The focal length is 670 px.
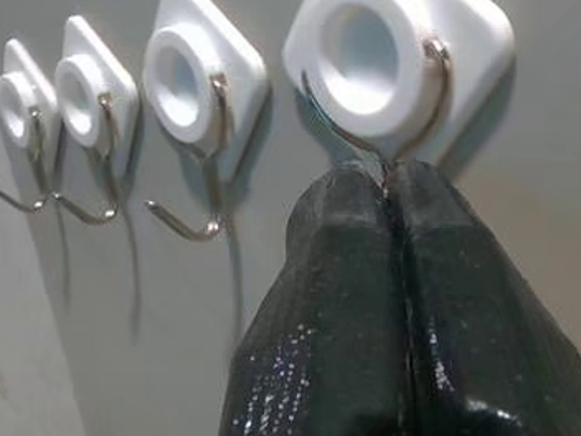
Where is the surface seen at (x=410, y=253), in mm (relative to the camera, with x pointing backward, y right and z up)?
(-75, 13, -4)

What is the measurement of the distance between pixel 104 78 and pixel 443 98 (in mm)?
120

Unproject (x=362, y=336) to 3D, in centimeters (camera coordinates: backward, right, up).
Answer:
(-6.3, 0.7, -1.1)

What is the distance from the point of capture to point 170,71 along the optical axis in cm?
16.5

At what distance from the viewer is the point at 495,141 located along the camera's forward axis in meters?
0.108

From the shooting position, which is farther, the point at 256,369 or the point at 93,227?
the point at 93,227

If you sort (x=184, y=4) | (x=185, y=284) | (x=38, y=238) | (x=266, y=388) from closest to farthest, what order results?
1. (x=266, y=388)
2. (x=184, y=4)
3. (x=185, y=284)
4. (x=38, y=238)

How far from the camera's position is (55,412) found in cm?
36.4

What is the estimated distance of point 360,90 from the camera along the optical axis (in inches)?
4.90

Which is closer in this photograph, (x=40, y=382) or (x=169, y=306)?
(x=169, y=306)

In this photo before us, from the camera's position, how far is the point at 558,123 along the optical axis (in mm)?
99

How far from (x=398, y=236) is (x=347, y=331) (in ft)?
0.073

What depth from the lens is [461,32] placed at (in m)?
0.102

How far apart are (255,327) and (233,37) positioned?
3.74 inches

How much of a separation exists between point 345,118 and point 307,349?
0.072 meters

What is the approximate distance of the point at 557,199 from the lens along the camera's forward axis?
0.103m

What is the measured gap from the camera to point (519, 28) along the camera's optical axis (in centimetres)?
9.9

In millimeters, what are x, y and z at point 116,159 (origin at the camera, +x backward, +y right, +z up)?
(-212, -54, 19)

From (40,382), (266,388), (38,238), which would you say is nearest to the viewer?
(266,388)

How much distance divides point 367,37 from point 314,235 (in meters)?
0.056

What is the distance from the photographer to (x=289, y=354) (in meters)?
0.063

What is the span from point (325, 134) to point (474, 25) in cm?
4.6

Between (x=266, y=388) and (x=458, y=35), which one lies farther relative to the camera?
(x=458, y=35)
